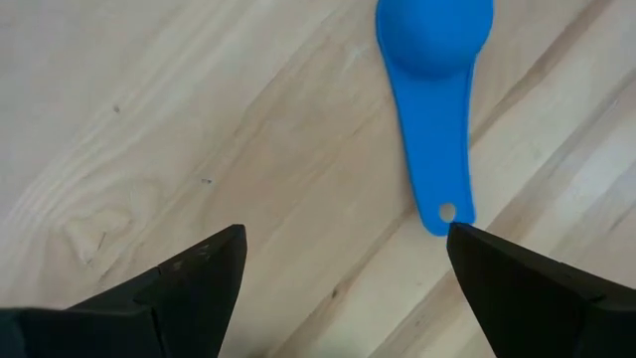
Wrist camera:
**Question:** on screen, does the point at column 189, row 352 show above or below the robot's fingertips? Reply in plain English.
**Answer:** In the image, the point at column 189, row 352 is below the robot's fingertips.

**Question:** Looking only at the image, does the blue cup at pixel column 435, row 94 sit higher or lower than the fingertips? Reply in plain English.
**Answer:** In the image, the blue cup at pixel column 435, row 94 appears higher than the fingertips.

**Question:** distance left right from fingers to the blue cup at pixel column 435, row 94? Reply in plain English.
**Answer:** Compared with the fingertips, the blue cup at pixel column 435, row 94 sits off to the side by 4.6 cm right.

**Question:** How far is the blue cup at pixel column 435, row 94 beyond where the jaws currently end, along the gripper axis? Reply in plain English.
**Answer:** For the fingertips to be even with the blue cup at pixel column 435, row 94, the arm must advance 6.6 cm.

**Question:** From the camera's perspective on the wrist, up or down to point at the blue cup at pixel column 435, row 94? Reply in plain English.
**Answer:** In the wrist camera frame, the gripper points at the blue cup at pixel column 435, row 94 by going up.

